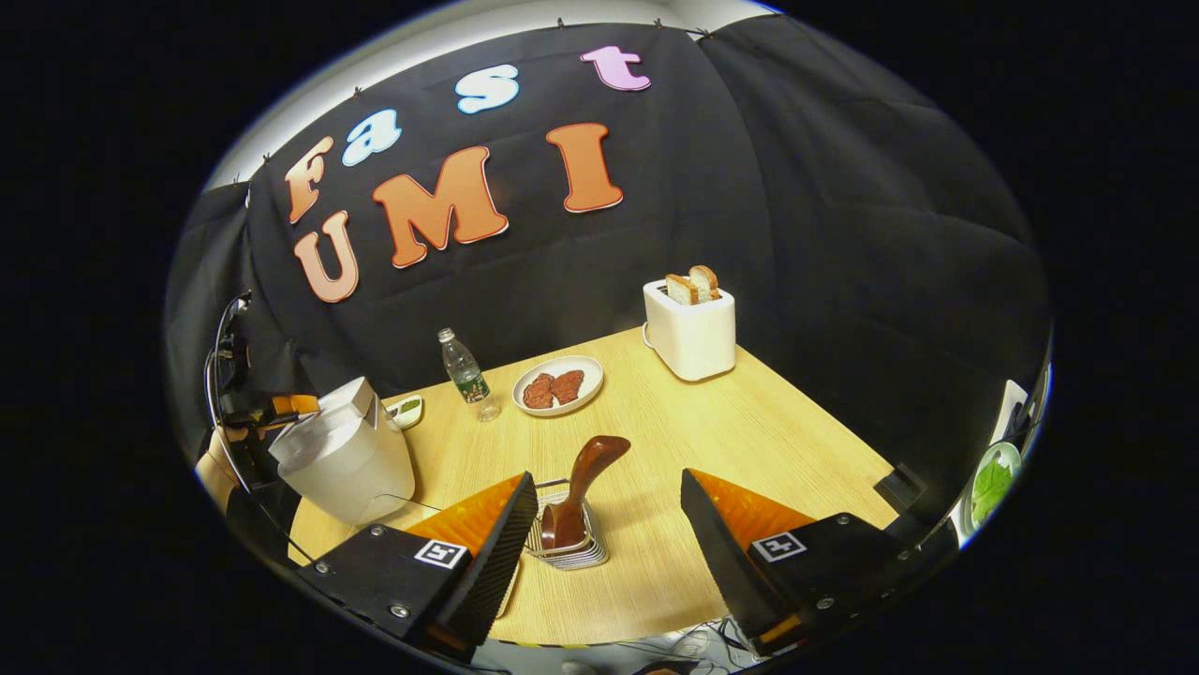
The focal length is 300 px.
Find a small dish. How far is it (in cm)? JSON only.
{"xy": [555, 367], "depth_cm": 72.8}
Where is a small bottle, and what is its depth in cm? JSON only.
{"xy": [464, 371], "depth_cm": 54.5}
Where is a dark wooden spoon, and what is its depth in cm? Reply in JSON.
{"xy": [605, 448], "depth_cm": 20.1}
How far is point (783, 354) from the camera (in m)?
0.93
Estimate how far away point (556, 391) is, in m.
0.63
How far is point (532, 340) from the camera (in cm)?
89.7
